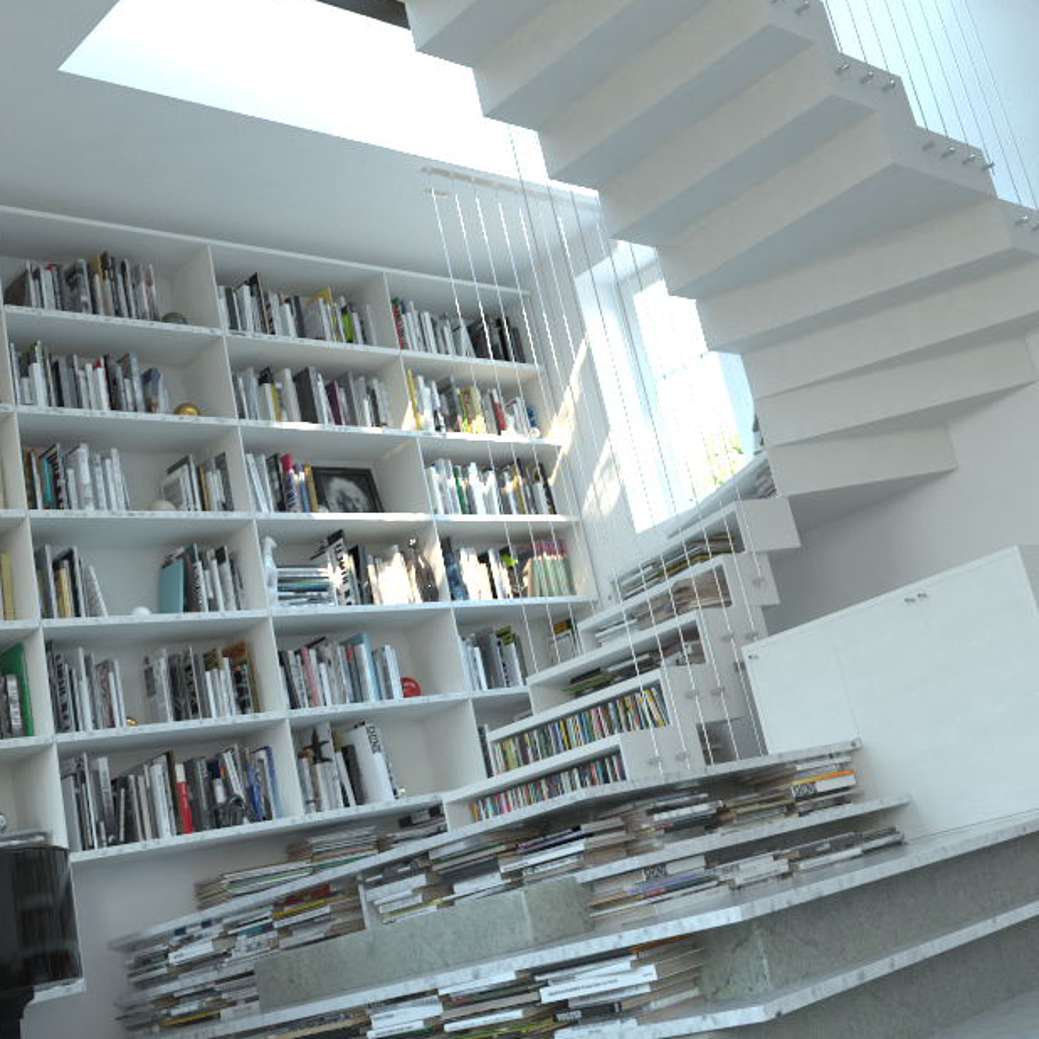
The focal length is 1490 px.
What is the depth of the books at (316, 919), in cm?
424.3
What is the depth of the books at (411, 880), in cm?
399.2
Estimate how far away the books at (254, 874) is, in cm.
515.5
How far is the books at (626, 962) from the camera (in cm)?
281.1
